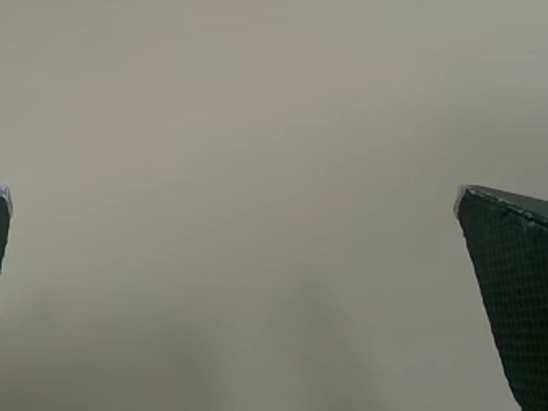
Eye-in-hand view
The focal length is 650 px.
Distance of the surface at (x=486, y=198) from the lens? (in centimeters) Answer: 9.9 centimeters.
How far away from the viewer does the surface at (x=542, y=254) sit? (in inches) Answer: 3.4 inches.
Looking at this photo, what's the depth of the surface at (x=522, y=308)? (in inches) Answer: 3.6 inches.
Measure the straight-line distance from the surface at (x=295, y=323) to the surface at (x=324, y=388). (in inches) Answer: 0.8 inches.
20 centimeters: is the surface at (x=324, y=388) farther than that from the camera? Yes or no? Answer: No.
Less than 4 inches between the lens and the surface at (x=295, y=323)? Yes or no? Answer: No.
